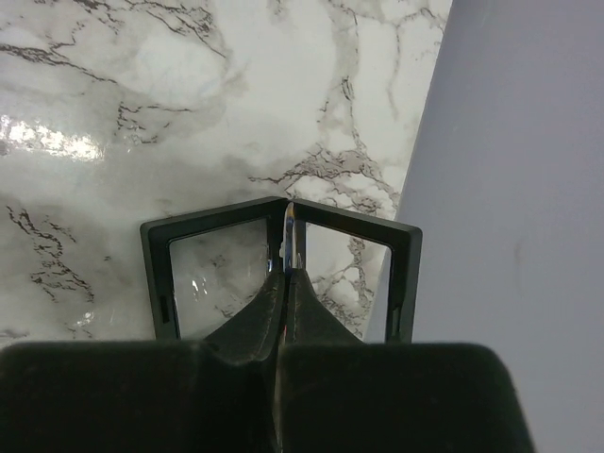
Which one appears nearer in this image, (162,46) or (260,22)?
(162,46)

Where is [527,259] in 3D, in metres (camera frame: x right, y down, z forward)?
(0.153, 0.021, 0.253)

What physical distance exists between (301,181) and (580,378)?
0.211 metres

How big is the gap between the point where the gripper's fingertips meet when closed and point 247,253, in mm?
41

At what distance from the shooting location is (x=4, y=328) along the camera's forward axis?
0.391ft

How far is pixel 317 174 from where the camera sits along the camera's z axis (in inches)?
8.04

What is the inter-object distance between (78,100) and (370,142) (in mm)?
160

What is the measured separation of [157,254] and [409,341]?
0.106m

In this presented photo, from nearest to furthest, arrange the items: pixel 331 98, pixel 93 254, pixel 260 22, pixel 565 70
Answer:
pixel 93 254
pixel 260 22
pixel 331 98
pixel 565 70

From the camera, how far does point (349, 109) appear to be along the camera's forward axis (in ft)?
0.692

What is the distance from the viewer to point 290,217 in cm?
17.5

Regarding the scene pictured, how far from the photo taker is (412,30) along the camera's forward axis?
0.235 meters

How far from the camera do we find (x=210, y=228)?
155 millimetres

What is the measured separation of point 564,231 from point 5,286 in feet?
0.963

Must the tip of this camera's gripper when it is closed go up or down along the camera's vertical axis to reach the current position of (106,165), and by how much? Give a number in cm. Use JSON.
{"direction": "up", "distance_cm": 4.2}

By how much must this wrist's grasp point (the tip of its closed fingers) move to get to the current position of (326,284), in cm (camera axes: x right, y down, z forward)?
(2.0, 1.5, 8.3)

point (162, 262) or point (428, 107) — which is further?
point (428, 107)

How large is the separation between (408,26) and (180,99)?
0.535ft

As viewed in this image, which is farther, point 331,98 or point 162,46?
point 331,98

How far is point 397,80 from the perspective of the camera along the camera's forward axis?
236 millimetres

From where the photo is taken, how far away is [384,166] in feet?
0.809

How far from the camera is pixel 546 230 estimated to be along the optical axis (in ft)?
0.810

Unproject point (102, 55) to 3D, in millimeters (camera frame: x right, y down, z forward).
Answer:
(-67, -57, 121)

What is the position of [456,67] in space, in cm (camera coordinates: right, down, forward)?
(12.4, -13.1, 30.0)

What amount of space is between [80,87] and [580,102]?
0.285 metres

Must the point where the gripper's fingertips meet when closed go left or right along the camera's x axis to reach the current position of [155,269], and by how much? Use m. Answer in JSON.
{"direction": "left", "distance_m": 0.052}

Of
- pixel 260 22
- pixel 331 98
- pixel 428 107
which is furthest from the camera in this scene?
pixel 428 107
